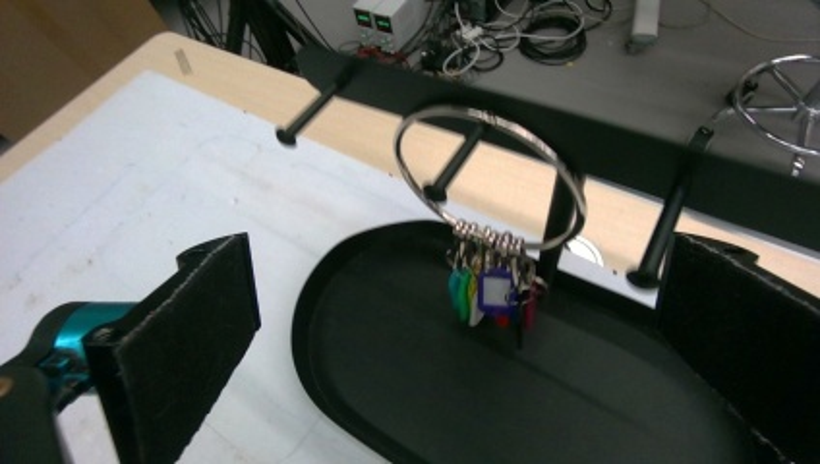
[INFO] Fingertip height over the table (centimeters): 19.5
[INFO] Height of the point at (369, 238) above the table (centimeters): 2.2
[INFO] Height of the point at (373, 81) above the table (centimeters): 18.5
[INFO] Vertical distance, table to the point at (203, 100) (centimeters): 0.0
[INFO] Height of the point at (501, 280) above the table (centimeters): 7.5
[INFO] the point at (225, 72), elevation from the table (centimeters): 0.0
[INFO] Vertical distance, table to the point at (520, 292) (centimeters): 6.3
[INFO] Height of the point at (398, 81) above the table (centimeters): 18.8
